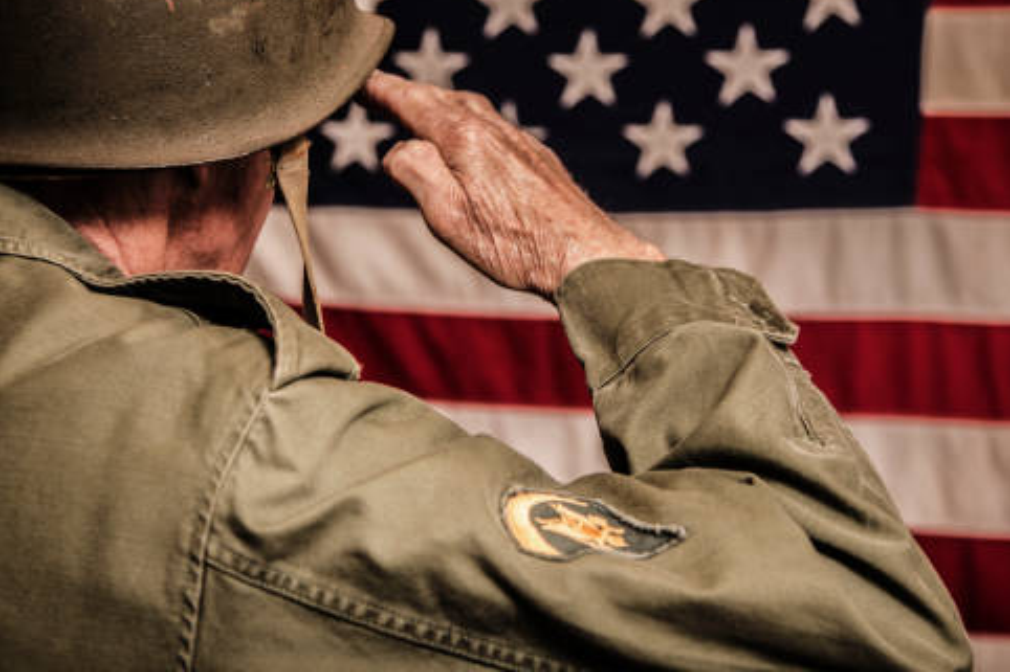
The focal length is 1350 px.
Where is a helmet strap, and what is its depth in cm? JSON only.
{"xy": [296, 210], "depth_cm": 78.8}
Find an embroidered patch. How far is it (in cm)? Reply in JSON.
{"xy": [581, 526], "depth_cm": 64.1}
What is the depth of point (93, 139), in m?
0.71
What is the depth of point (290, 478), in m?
0.61
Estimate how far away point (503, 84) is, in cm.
119.7
